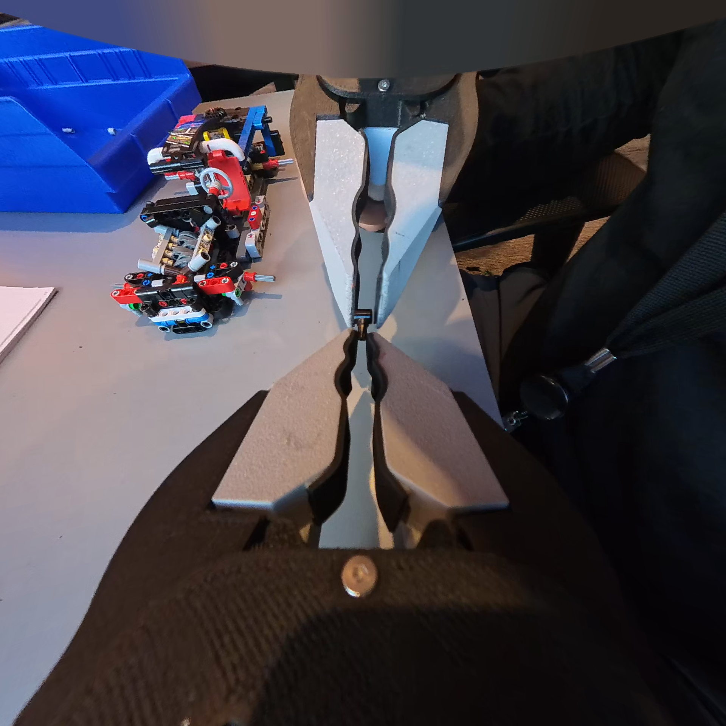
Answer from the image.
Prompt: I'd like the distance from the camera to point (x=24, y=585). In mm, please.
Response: 153 mm

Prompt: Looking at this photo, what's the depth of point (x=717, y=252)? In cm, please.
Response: 12.4 cm

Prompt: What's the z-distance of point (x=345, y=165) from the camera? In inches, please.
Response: 5.9 in

